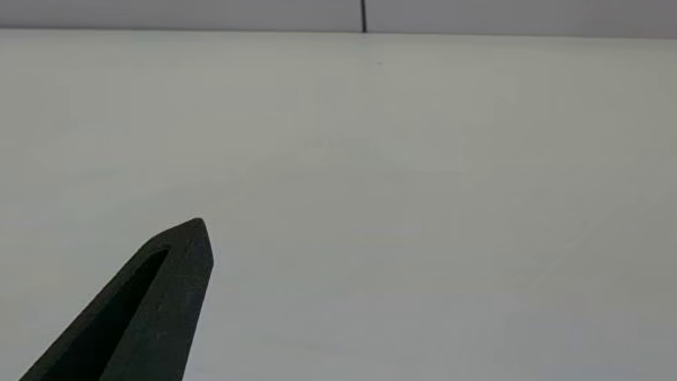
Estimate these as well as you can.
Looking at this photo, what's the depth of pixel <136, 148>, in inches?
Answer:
23 inches
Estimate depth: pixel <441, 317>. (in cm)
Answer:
41 centimeters
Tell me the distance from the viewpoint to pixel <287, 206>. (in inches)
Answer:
20 inches
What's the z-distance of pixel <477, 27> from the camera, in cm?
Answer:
68 centimeters
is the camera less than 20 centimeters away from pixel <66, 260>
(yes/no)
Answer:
no
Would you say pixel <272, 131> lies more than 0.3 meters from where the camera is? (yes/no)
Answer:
yes
